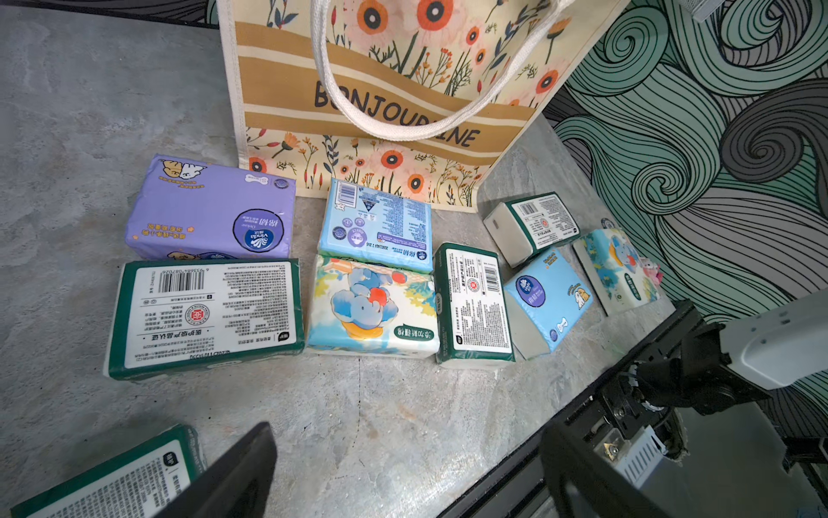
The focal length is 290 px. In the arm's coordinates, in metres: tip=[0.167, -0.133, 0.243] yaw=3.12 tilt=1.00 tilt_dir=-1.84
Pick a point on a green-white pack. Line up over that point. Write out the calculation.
Green-white pack: pixel (211, 314)
Where the gripper would land: (325, 427)
Offset right in the image ≈ -0.112 m
Offset up in the image ≈ 0.080 m
Image right, in the arm's axes = (cos(yaw), sin(yaw)) = (cos(3.12), sin(3.12)) = (-1.000, 0.022)
Image up, in the arm's axes = (-sin(yaw), cos(yaw)) = (-0.022, -1.000)
Move = offset right · image right + offset up · image up = -0.112 · (-1.000, 0.022) + 0.080 · (-0.022, -1.000) = (0.110, -0.082) m
Target = tip + move = (0.167, -0.133) + (0.110, -0.082) = (0.277, -0.215) m
Length of the move = √(0.110² + (-0.082)²) = 0.137 m
Lined up before the move (within 0.02 m)? 0.137 ≥ 0.02, so no
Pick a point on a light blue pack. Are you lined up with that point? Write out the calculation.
Light blue pack: pixel (377, 225)
Where the gripper would land: (325, 427)
Offset right in the image ≈ 0.029 m
Offset up in the image ≈ 0.198 m
Image right, in the arm's axes = (cos(yaw), sin(yaw)) = (cos(3.12), sin(3.12)) = (-1.000, 0.022)
Image up, in the arm's axes = (-sin(yaw), cos(yaw)) = (-0.022, -1.000)
Move = offset right · image right + offset up · image up = 0.029 · (-1.000, 0.022) + 0.198 · (-0.022, -1.000) = (-0.033, -0.197) m
Target = tip + move = (0.167, -0.133) + (-0.033, -0.197) = (0.134, -0.330) m
Length of the move = √((-0.033)² + (-0.197)²) = 0.200 m
Lined up (within 0.02 m)? 0.200 ≥ 0.02, so no
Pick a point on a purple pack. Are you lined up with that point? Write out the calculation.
Purple pack: pixel (208, 211)
Where the gripper would land: (325, 427)
Offset right in the image ≈ -0.140 m
Offset up in the image ≈ 0.173 m
Image right, in the arm's axes = (cos(yaw), sin(yaw)) = (cos(3.12), sin(3.12)) = (-1.000, 0.022)
Image up, in the arm's axes = (-sin(yaw), cos(yaw)) = (-0.022, -1.000)
Move = offset right · image right + offset up · image up = -0.140 · (-1.000, 0.022) + 0.173 · (-0.022, -1.000) = (0.136, -0.176) m
Target = tip + move = (0.167, -0.133) + (0.136, -0.176) = (0.303, -0.309) m
Length of the move = √(0.136² + (-0.176)²) = 0.222 m
Lined up (within 0.02 m)? 0.222 ≥ 0.02, so no
